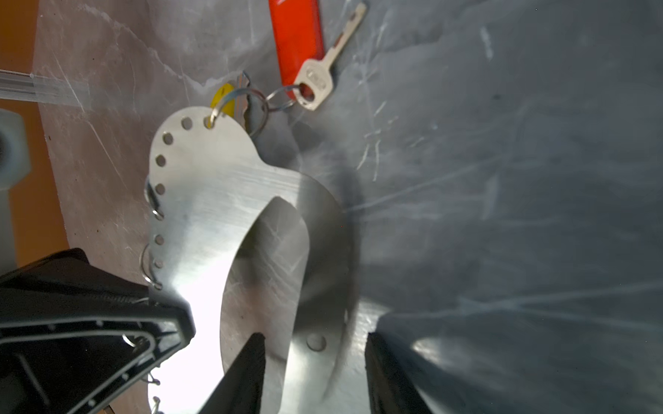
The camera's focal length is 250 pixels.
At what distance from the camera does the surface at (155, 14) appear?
15.8 centimetres

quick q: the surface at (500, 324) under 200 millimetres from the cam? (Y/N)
Y

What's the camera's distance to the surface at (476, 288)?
7.7 centimetres

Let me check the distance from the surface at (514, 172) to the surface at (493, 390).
6.0 centimetres

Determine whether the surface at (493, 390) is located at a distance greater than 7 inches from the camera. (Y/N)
N

